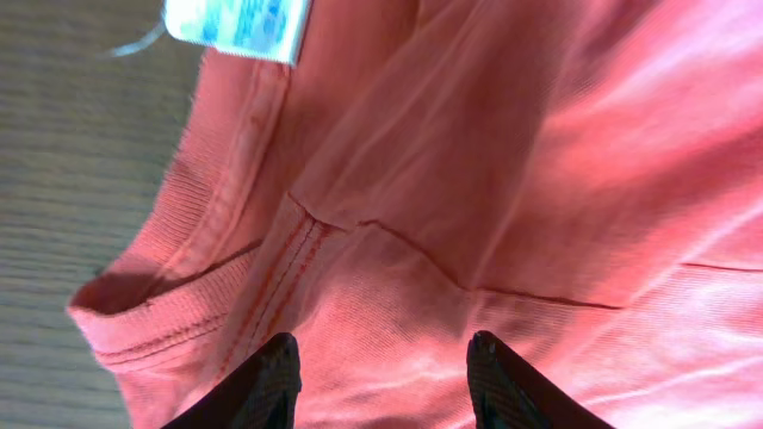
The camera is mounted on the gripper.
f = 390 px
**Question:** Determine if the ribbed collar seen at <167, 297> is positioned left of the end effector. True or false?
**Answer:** true

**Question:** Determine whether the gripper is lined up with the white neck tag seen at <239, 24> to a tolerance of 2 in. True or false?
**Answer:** false

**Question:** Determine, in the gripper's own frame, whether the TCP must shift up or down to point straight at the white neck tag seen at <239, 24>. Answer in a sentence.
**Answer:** In gripper coordinates, the vertical direction toward the white neck tag seen at <239, 24> is up.

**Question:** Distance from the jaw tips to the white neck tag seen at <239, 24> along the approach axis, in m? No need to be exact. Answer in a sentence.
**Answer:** Moving straight along its axis, the tool tip reaches the level of the white neck tag seen at <239, 24> after 0.04 m.

